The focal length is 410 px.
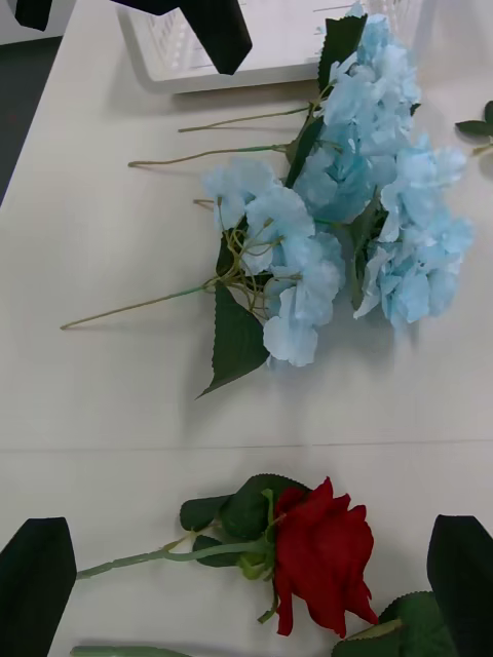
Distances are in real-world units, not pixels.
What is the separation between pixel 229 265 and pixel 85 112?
394 mm

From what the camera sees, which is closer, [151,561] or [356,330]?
[151,561]

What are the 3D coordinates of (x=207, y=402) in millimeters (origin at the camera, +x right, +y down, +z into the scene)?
(-29, 64, 357)

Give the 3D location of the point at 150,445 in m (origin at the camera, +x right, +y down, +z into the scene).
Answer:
(-0.078, 0.099, 0.347)

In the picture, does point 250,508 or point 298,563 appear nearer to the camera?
point 298,563

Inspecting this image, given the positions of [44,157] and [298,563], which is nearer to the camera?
[298,563]

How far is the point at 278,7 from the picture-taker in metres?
0.627

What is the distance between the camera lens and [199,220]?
45.6cm

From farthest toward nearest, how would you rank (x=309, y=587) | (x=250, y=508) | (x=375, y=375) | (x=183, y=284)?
(x=183, y=284), (x=375, y=375), (x=250, y=508), (x=309, y=587)

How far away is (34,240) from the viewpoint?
479mm

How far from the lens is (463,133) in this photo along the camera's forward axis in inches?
18.04

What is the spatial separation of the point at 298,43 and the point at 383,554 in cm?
64.5

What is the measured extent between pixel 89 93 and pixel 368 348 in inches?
22.12

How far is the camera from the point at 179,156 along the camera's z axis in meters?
0.510

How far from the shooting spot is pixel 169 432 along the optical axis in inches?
13.75

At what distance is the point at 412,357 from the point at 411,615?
189 mm

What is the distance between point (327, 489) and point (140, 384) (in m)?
0.192

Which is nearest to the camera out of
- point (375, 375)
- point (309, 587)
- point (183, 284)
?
point (309, 587)

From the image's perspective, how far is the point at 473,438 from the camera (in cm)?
31.2

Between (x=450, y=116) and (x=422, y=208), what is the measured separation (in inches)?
11.13

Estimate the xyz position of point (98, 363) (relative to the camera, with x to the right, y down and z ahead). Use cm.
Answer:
(-13.9, 3.3, 39.1)

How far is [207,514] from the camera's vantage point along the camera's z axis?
0.297 metres

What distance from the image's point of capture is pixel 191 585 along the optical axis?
0.295 m
